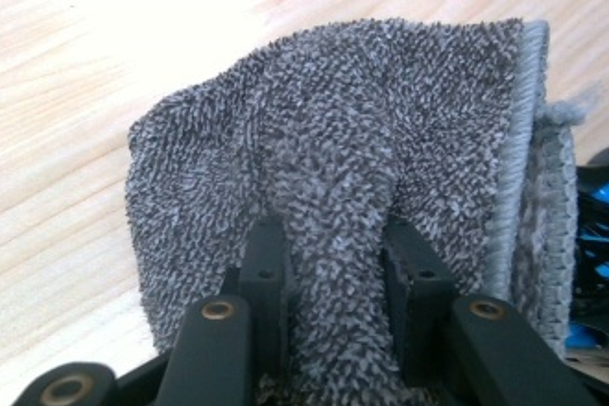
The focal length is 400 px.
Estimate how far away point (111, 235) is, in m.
0.15
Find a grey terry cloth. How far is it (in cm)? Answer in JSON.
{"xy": [377, 119], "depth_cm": 9.1}
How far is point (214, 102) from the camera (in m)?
0.11
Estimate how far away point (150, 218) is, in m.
0.11
